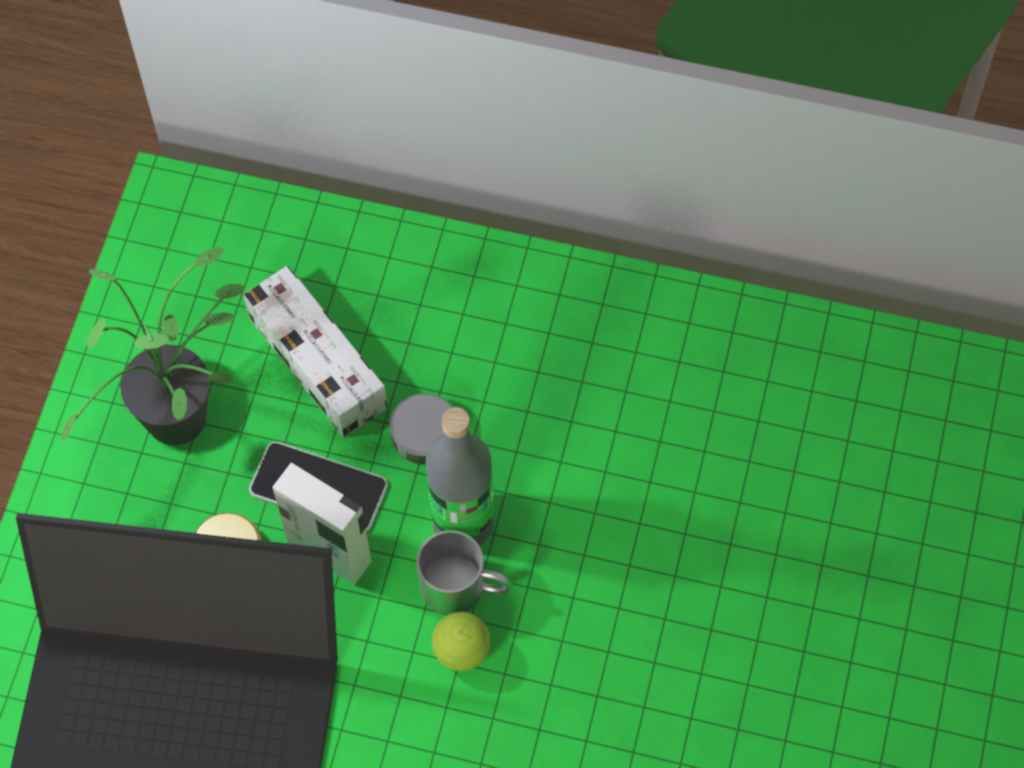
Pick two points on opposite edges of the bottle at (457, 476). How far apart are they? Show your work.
Real span ≈ 7.4 cm
Edge pixels: (427, 478), (491, 475)
Span in the image = √((491 − 427)² + (478 − 475)²) = 64 px
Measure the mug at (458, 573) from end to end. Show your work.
Real span ≈ 9.8 cm
Edge pixels: (439, 532), (474, 606)
Span in the image = √((474 − 439)² + (606 − 532)²) = 82 px
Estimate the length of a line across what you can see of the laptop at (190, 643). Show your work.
Real span ≈ 36.3 cm
Edge pixels: (38, 640), (336, 646)
Span in the image = √((336 − 38)² + (646 − 640)²) = 298 px
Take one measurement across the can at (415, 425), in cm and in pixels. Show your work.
Real span ≈ 8.8 cm
Edge pixels: (401, 455), (432, 394)
Span in the image = √((432 − 401)² + (455 − 394)²) = 68 px
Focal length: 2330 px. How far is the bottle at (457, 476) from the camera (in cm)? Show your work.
Depth = focal length × real span / span in the image = 2330 × 7.4 / 64 = 269.4 cm
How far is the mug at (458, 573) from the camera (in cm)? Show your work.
Depth = focal length × real span / span in the image = 2330 × 9.8 / 82 = 278.5 cm
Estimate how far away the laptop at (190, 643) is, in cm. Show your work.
Depth = focal length × real span / span in the image = 2330 × 36.3 / 298 = 283.8 cm
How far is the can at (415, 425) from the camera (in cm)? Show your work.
Depth = focal length × real span / span in the image = 2330 × 8.8 / 68 = 301.5 cm
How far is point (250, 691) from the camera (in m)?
2.758
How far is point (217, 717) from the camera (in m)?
2.746
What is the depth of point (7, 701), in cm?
276.9
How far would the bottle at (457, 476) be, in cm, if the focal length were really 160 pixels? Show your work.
Depth = focal length × real span / span in the image = 160 × 7.4 / 64 = 18.5 cm
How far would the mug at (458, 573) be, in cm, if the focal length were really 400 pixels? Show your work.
Depth = focal length × real span / span in the image = 400 × 9.8 / 82 = 47.8 cm
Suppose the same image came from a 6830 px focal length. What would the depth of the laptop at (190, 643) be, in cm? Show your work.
Depth = focal length × real span / span in the image = 6830 × 36.3 / 298 = 832.0 cm
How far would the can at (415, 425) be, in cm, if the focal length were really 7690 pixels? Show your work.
Depth = focal length × real span / span in the image = 7690 × 8.8 / 68 = 995.2 cm
